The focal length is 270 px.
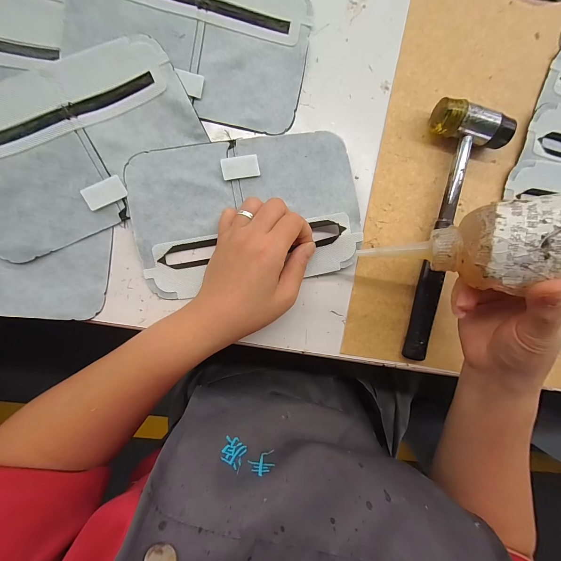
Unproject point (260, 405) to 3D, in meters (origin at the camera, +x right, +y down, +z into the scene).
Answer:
(-0.016, 0.100, 0.219)

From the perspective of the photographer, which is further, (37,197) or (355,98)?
(355,98)

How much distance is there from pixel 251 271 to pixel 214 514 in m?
0.143

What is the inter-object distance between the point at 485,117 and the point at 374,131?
9.3cm

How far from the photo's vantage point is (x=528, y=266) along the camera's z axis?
0.158m

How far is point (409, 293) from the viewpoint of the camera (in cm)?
27.2

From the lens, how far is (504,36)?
0.265m

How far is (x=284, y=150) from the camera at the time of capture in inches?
9.89

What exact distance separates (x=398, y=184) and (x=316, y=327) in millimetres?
160

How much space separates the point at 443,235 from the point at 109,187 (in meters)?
0.264

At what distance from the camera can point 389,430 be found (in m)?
0.410

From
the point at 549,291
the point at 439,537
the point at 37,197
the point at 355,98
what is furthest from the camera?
the point at 355,98

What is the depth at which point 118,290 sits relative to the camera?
0.240 m

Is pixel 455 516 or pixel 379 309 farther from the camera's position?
pixel 379 309

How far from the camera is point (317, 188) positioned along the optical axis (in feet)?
0.827

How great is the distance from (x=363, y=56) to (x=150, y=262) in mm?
272

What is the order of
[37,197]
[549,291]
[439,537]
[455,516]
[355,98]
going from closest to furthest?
[549,291] < [439,537] < [455,516] < [37,197] < [355,98]

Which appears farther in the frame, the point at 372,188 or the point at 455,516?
the point at 372,188

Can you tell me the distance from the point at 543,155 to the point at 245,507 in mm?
394

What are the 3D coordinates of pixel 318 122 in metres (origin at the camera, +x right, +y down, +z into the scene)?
(0.035, -0.146, 0.253)

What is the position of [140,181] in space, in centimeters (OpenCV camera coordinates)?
(-12.0, -8.5, 23.5)

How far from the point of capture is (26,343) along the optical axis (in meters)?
0.930

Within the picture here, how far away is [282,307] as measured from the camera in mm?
218
